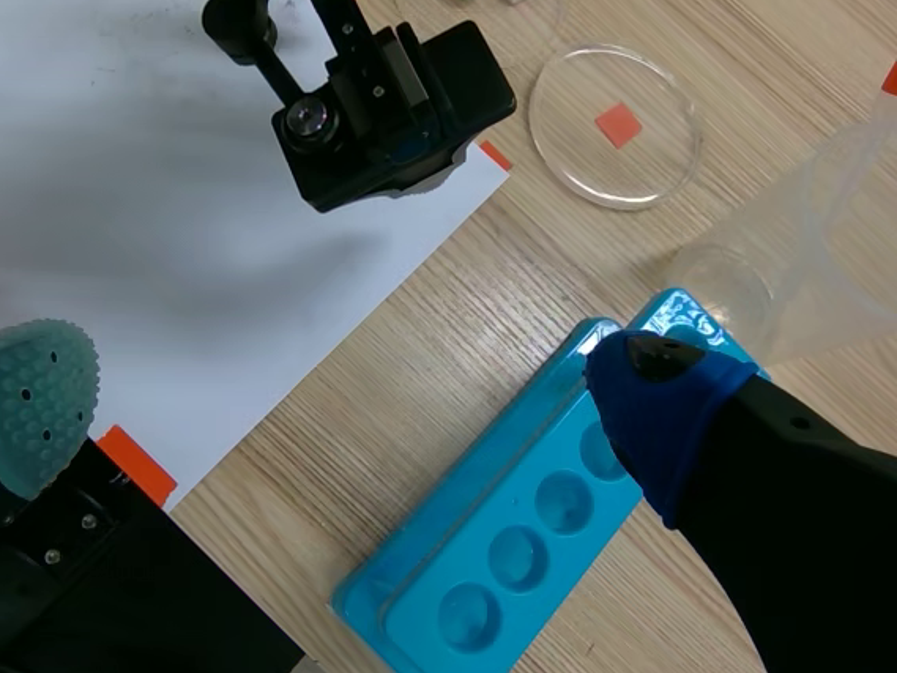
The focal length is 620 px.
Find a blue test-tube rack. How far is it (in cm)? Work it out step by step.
Location: (521, 550)
Edges: (460, 457), (584, 570)
Size in pixels = √((584 - 460)² + (570 - 457)²) = 168 px
Physical size ≈ 6.1 cm
Depth = focal length · physical size / size in pixels = 620 · 6.1 / 168 = 22.5 cm
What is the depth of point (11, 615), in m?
0.216
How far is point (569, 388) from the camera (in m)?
0.258
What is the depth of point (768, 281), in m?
0.254
